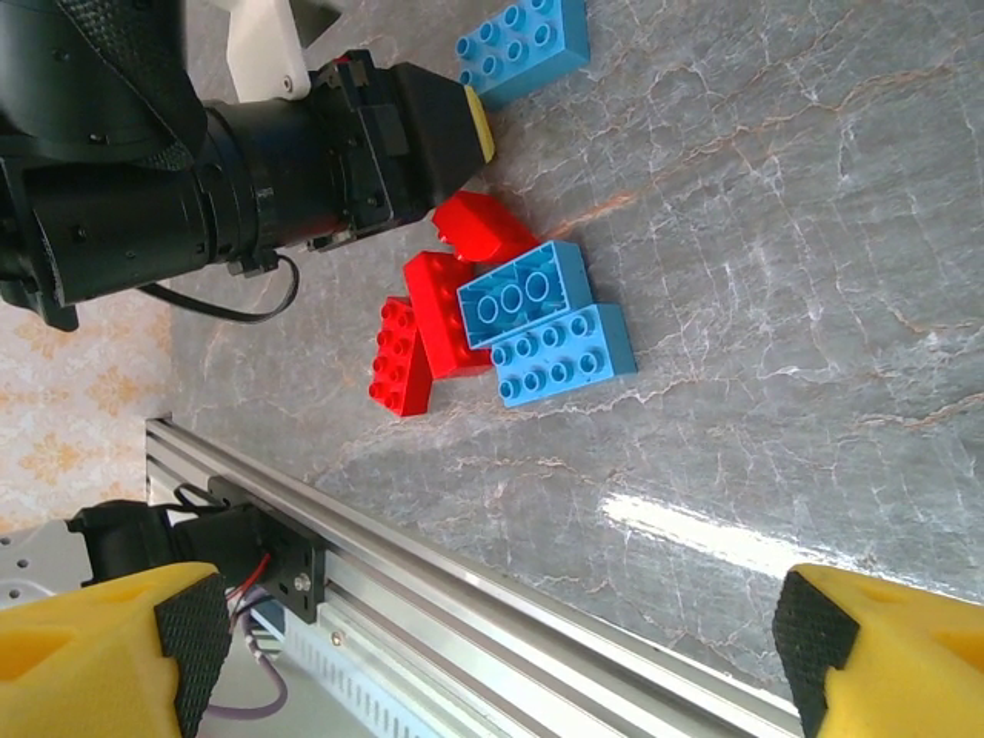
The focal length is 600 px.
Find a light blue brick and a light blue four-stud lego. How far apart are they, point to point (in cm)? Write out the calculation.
Light blue brick: at (541, 285), depth ≈ 27.3 cm
Light blue four-stud lego: at (534, 42), depth ≈ 26.0 cm
Offset across the image ≈ 10.5 cm
Depth offset = 27.3 - 26.0 = 1.3 cm
Distance = √(offset across the image² + depth offset²) = √(10.5² + 1.3²) = 10.6 cm
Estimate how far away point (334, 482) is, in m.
0.435
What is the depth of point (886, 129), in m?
0.192
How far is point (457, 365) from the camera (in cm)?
29.4
